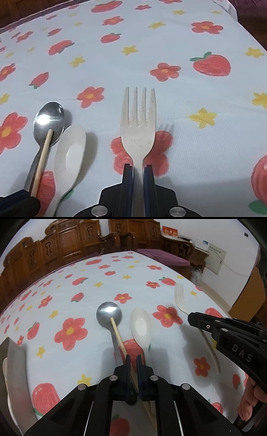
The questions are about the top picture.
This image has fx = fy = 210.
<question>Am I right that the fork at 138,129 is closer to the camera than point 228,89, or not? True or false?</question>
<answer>True.</answer>
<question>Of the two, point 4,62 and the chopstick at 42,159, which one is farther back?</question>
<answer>point 4,62</answer>
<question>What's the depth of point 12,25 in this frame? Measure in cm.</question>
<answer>103.7 centimeters, roughly.</answer>
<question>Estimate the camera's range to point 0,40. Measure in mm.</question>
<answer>The camera is 527 millimeters from point 0,40.</answer>
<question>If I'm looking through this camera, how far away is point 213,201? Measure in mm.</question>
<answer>Maybe 135 millimeters.</answer>
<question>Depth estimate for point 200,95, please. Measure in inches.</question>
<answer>Estimated at 8.3 inches.</answer>
